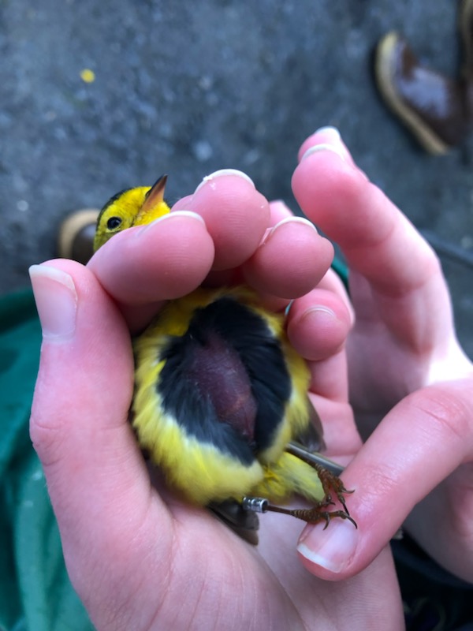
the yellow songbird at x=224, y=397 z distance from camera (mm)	178
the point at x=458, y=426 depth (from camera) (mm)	180
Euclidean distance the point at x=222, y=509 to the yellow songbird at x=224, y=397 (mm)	22
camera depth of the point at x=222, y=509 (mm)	176
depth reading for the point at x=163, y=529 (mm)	162
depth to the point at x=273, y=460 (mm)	182
